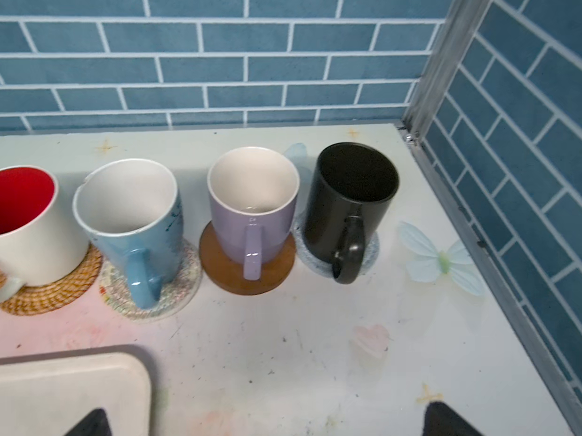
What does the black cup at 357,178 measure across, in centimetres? 7.2
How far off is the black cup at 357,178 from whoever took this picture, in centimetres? 35.3
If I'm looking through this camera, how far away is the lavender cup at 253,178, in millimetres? 347
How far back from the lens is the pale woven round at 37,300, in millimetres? 322
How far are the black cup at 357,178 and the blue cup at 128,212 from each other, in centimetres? 24.5
